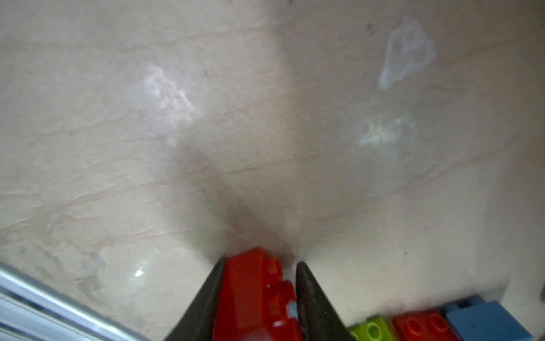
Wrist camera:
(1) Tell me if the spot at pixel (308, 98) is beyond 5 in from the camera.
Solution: no
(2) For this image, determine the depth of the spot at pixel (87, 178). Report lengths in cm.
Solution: 6.8 cm, roughly.
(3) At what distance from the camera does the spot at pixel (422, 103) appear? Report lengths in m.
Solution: That's 0.064 m.
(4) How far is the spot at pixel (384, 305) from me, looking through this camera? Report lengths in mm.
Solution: Estimated at 125 mm.
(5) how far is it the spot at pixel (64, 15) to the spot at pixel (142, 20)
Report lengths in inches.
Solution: 0.7 in
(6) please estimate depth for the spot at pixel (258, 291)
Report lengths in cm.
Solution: 7.4 cm, roughly.
